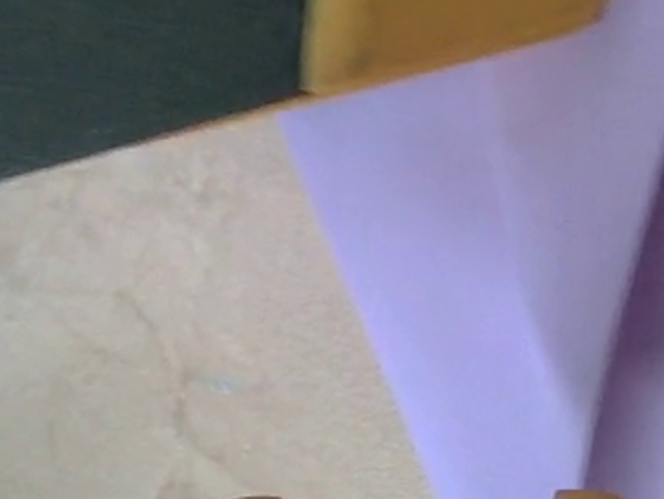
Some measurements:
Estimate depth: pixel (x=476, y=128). 13.8 centimetres
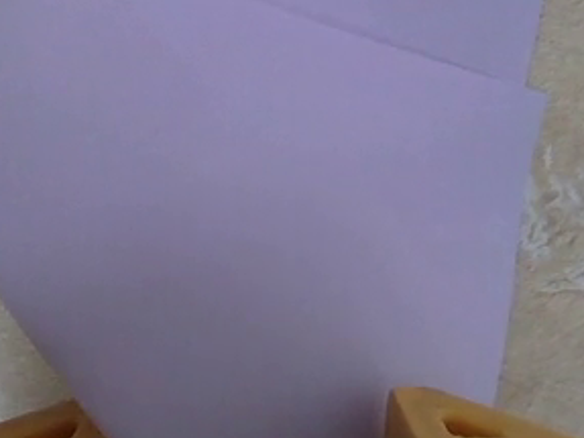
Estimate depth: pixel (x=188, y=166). 10.0 centimetres
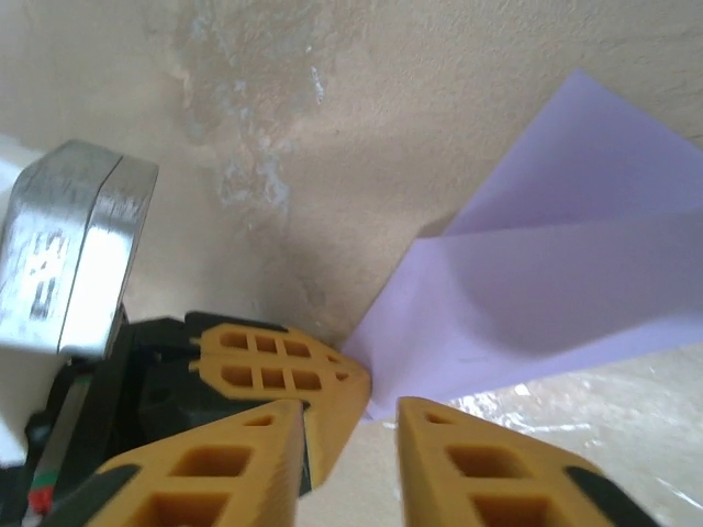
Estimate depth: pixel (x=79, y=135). 24.4 centimetres
